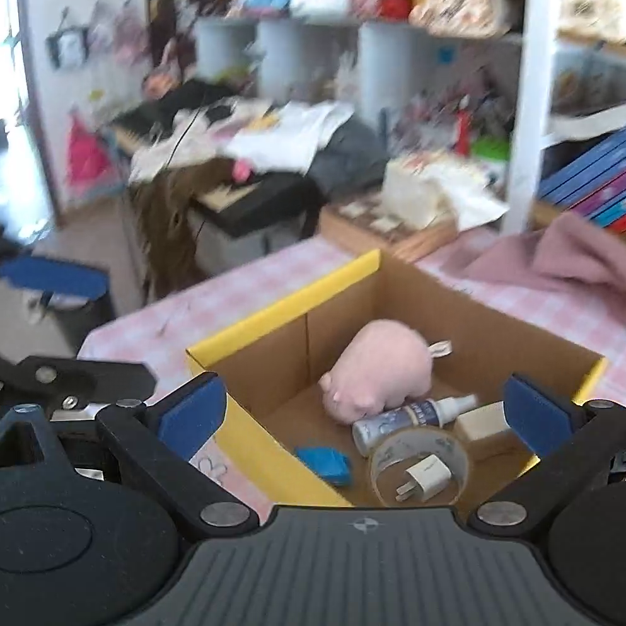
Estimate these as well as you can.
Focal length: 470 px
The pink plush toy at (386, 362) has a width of 7.3 cm.
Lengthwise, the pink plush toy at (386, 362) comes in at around 10.3 cm.
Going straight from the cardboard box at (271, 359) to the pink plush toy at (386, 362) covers 9.8 cm.
